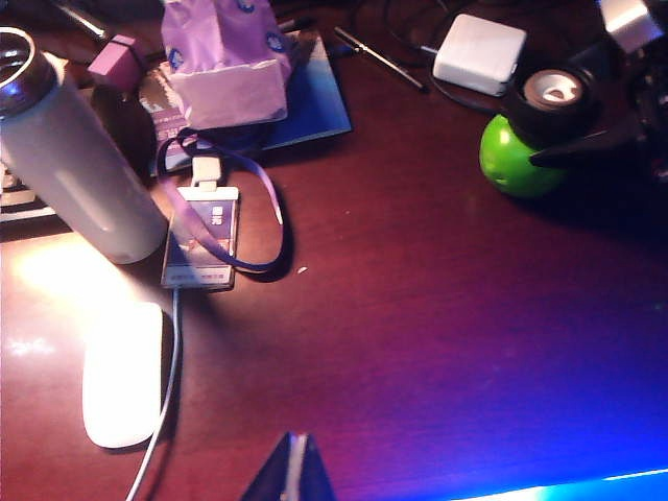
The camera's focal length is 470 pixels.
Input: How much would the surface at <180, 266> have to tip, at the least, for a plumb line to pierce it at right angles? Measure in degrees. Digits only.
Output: 3
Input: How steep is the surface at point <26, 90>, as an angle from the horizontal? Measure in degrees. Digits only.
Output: 78
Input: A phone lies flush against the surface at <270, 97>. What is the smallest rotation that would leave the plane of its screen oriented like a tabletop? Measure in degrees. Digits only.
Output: 85
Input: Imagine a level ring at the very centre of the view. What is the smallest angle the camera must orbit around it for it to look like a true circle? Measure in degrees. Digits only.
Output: 28
